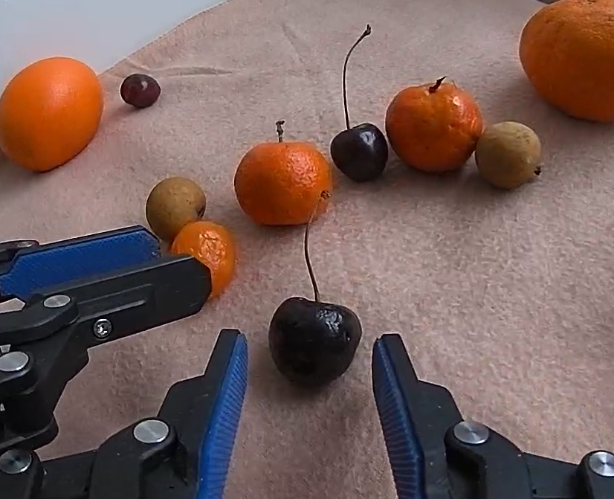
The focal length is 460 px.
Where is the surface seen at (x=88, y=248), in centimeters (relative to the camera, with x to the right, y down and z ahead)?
(-7.3, 0.0, 14.1)

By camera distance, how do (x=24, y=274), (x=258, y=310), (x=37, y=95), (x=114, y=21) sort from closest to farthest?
(x=24, y=274) → (x=258, y=310) → (x=37, y=95) → (x=114, y=21)

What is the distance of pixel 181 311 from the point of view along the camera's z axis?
131 mm

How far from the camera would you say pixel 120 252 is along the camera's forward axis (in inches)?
5.87

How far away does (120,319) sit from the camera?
0.360 feet

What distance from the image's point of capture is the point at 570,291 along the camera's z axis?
0.139m

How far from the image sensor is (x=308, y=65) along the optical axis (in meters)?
0.255

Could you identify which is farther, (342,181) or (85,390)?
(342,181)

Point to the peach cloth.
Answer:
[562,281]

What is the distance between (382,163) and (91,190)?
0.151 m

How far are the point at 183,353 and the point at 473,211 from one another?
0.392 feet

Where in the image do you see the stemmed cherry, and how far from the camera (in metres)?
(314,338), 0.128 metres

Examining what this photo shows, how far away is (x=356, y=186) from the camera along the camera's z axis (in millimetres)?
189

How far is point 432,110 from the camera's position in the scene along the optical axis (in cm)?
16.9

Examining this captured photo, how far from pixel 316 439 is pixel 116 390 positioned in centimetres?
7.3

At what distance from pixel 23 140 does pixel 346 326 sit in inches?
8.28

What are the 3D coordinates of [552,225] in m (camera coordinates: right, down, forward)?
(0.093, -0.008, 0.157)

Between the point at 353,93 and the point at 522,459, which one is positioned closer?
the point at 522,459

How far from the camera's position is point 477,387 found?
0.413 feet
